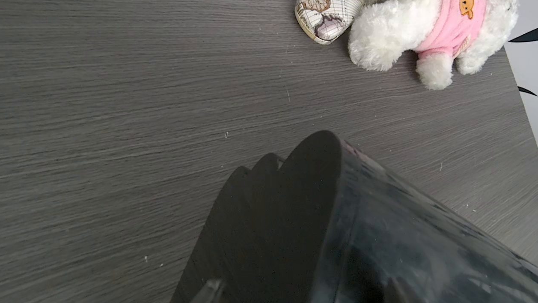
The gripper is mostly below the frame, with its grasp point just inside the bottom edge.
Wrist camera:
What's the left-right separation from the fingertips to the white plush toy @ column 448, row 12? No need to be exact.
My estimate is 20 cm to the right.
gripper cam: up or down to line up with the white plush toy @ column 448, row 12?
Should be up.
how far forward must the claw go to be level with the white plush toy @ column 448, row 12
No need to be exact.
35 cm more.
